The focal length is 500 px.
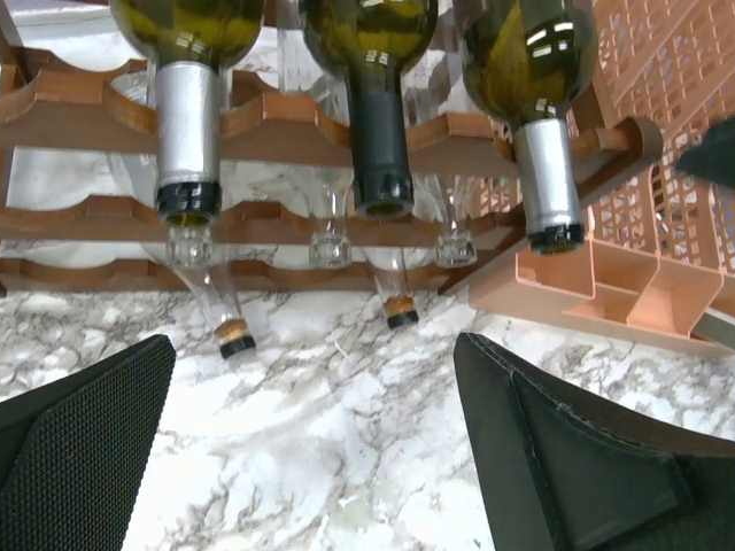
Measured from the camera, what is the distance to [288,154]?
0.835ft

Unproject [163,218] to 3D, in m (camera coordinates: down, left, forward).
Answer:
(-0.024, 0.088, 0.209)

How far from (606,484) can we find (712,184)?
17.3 cm

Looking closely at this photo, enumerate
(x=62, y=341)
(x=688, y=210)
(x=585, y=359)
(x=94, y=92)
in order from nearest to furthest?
(x=94, y=92) → (x=62, y=341) → (x=585, y=359) → (x=688, y=210)

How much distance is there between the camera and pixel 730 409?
594 millimetres

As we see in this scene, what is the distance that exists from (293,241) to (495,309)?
0.846 feet

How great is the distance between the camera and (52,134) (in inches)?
8.54

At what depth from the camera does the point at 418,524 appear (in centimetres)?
44.1

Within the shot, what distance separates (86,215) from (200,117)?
0.134 m

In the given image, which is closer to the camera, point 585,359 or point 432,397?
point 432,397

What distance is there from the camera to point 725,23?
1.640 ft

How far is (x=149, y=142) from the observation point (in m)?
0.231

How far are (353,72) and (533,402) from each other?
203mm

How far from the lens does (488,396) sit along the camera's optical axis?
0.402ft

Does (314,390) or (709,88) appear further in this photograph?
(709,88)

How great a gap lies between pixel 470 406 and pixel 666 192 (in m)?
0.620

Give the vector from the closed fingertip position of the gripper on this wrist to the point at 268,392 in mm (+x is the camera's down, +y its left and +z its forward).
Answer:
(84, 73, 290)

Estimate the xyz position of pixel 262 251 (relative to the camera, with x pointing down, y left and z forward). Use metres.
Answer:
(-0.023, 0.103, 0.480)

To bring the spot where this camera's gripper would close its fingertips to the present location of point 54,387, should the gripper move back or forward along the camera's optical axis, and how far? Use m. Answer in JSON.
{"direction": "back", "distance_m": 0.053}

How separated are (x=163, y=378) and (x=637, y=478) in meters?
0.119

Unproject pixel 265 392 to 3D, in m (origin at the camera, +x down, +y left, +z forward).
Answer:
(0.104, 0.091, 0.438)

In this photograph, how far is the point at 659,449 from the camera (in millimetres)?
65

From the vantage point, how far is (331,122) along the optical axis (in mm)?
252

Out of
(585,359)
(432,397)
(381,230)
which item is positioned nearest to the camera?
(381,230)

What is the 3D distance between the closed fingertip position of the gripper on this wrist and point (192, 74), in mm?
143

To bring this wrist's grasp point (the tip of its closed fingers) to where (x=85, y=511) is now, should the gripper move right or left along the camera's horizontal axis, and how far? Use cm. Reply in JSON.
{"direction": "left", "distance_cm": 3.9}

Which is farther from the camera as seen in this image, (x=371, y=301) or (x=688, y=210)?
(x=688, y=210)
